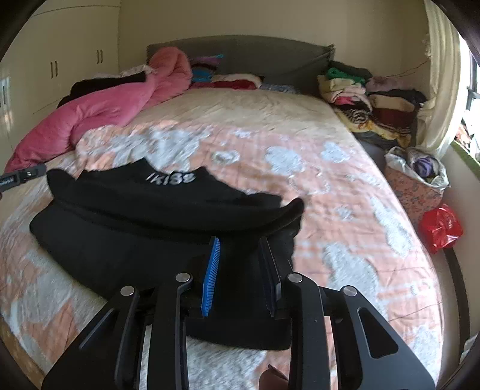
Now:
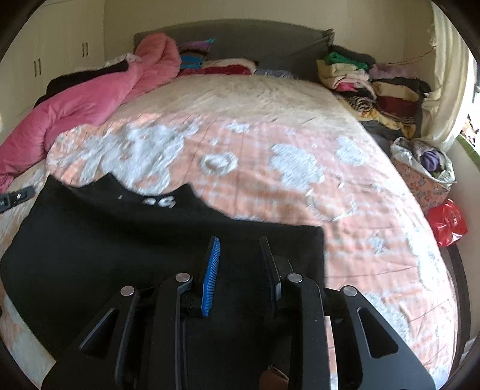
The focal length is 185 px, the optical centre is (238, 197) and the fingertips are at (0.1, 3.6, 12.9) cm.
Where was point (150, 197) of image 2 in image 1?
[176, 173]
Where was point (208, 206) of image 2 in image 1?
[218, 180]
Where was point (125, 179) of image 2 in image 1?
[154, 165]
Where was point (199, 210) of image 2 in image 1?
[211, 182]
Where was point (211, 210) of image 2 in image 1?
[219, 183]
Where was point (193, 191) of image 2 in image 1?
[207, 171]
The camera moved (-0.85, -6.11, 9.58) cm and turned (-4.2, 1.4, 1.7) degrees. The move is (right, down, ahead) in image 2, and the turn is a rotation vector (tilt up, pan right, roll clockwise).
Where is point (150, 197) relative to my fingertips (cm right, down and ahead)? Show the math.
In image 1: (176, 173)
Lens distortion: small
Corrected for the turn = (176, 173) rotated by (4.2, -1.4, -1.7) degrees = (169, 161)
Shift in y = 161 − 197 = -36 px
Pixels from centre = 161 − 197 = -36 px
Depth = (focal length × move down − pixels from centre × move ahead) ÷ shift = (185 × (-6.11) − (-36) × 9.58) ÷ (-36) = (-1130.35 − (-344.88)) ÷ (-36) = -785.47 ÷ (-36) = 21.8 cm
Right of the camera ≈ -11.3 cm
Down from the camera ≈ 0.0 cm
Offset = (right, down, depth) − fingertips = (-11.3, 0.0, 21.8) − (0.1, 3.6, 12.9) = (-11.4, -3.6, 8.9) cm
Between the fingers? no
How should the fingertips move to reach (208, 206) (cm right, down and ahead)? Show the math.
In image 1: (218, 180)
Lens distortion: small
Corrected for the turn = (218, 180) rotated by (4.2, -1.4, -1.7) degrees = (212, 167)
Shift in y = 167 − 206 = -39 px
Pixels from centre = 167 − 197 = -30 px
Depth = (focal length × move down − pixels from centre × move ahead) ÷ shift = (185 × (-6.11) − (-30) × 9.58) ÷ (-39) = (-1130.35 − (-287.4)) ÷ (-39) = -842.95 ÷ (-39) = 21.6 cm
Right of the camera = (x − centre x) × depth ÷ focal length = (208 − 238) × 21.6 ÷ 185 = -3.5 cm
Down from the camera = (y − centre y) × depth ÷ focal length = (206 − 197) × 21.6 ÷ 185 = 1.1 cm
Offset = (right, down, depth) − fingertips = (-3.5, 1.1, 21.6) − (0.1, 3.6, 12.9) = (-3.6, -2.5, 8.7) cm
Between the fingers? no
